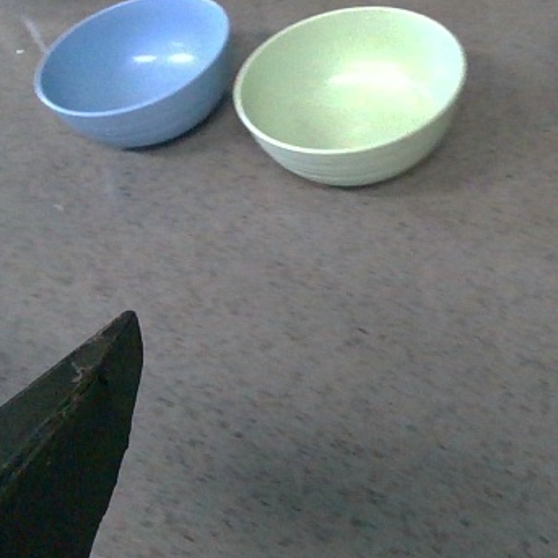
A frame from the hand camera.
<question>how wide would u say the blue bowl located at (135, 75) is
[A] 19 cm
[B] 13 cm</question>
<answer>[B]</answer>
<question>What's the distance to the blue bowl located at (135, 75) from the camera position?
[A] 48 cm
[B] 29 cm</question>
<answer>[A]</answer>
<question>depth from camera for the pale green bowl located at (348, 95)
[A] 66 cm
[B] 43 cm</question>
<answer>[B]</answer>
